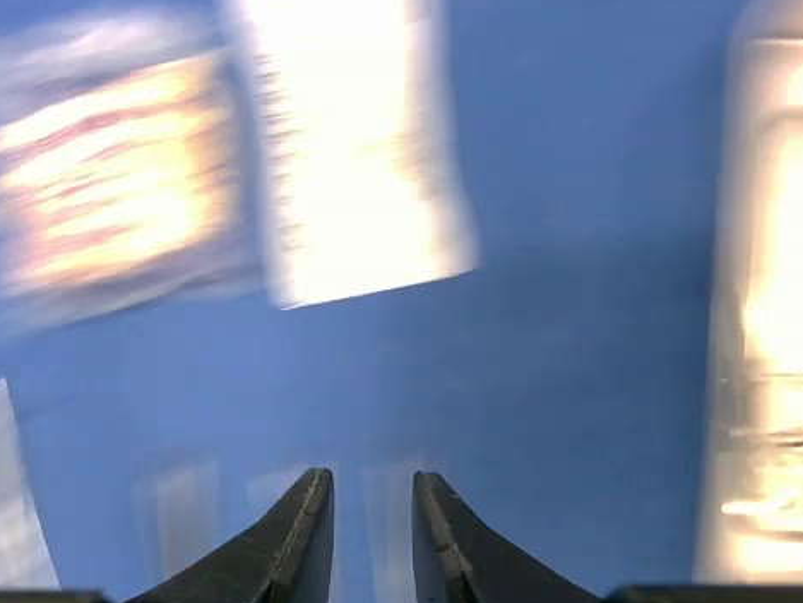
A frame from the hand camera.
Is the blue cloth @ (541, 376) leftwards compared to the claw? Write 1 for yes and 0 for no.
0
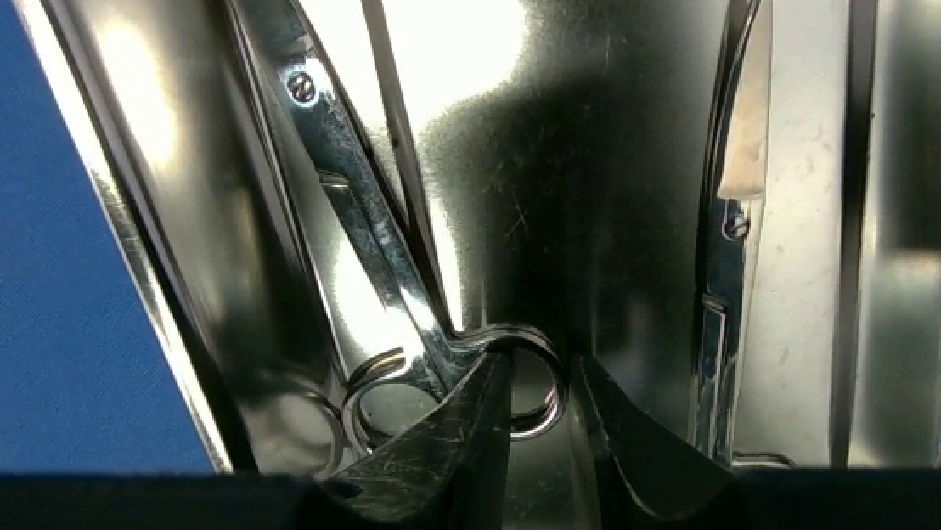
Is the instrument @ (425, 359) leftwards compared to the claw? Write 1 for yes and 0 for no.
1
